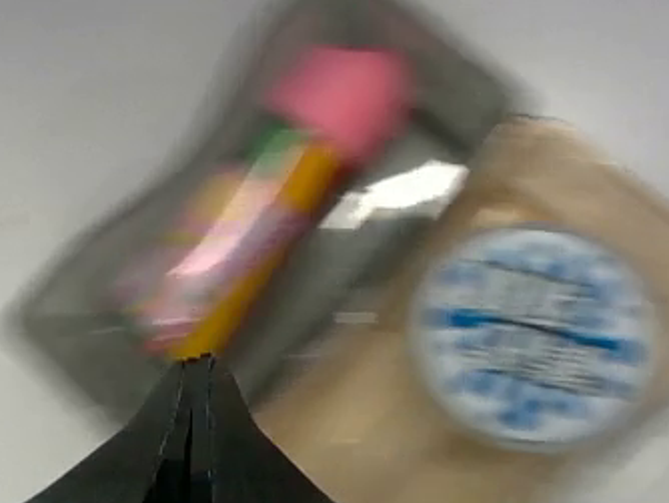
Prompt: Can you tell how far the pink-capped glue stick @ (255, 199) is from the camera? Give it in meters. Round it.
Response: 0.26 meters

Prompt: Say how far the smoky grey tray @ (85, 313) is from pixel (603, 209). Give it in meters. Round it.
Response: 0.19 meters

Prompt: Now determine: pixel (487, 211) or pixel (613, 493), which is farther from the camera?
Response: pixel (613, 493)

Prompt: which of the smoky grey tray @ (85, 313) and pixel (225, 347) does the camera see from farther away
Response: the smoky grey tray @ (85, 313)

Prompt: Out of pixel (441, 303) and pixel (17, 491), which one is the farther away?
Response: pixel (17, 491)

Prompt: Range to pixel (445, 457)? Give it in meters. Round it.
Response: 0.25 meters

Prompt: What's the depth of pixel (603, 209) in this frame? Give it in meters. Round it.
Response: 0.23 meters

